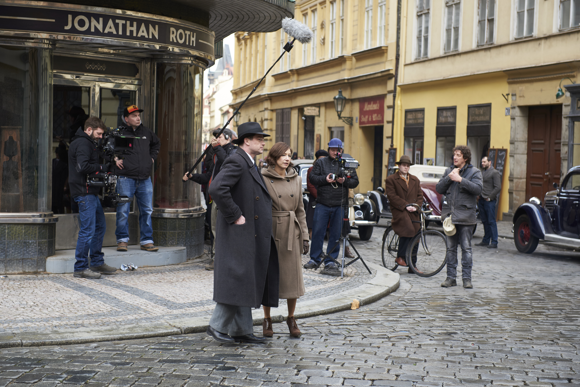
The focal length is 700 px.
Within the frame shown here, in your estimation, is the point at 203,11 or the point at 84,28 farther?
the point at 203,11

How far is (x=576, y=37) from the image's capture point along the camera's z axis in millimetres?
17250

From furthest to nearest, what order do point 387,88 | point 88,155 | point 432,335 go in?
1. point 387,88
2. point 88,155
3. point 432,335

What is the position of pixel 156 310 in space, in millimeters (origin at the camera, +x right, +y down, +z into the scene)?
(-1302, 1140, 6805)

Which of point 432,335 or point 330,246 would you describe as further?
point 330,246

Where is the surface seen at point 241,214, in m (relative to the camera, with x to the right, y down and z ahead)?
(-0.39, 0.17, 5.61)

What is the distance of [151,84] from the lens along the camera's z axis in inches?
401

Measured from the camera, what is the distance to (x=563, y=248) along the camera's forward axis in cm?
1359

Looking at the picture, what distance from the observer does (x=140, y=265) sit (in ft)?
30.6

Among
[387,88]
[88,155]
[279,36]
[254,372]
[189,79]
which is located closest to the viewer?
[254,372]

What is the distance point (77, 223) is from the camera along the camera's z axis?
31.3 ft

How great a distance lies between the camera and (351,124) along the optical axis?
91.6ft

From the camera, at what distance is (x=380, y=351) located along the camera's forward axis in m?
5.66

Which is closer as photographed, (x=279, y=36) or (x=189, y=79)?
(x=189, y=79)

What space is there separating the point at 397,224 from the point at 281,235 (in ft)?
14.2

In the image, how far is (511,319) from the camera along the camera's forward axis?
7.04m

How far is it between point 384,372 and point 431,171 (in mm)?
12406

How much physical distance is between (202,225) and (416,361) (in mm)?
5678

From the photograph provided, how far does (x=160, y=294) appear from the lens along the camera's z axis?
7570 millimetres

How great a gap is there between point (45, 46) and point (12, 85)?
2.08 feet

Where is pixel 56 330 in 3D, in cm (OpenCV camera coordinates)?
(-196, 115, 588)

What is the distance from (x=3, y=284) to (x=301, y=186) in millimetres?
3664

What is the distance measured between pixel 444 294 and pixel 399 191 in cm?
207
